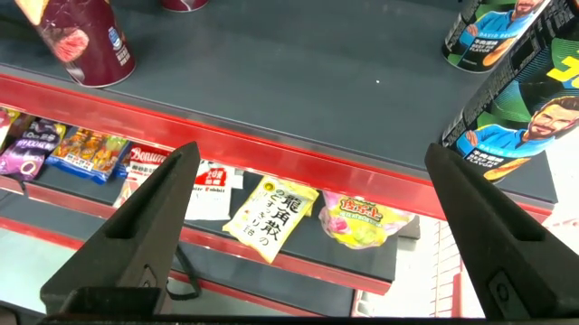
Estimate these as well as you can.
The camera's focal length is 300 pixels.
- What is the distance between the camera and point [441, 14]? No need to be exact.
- 42 centimetres.
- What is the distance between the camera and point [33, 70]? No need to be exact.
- 32 centimetres.
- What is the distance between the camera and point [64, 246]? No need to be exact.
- 115 centimetres.
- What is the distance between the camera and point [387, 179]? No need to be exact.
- 27 centimetres.
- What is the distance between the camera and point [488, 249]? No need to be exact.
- 9 centimetres.
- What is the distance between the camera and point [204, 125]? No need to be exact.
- 29 centimetres.
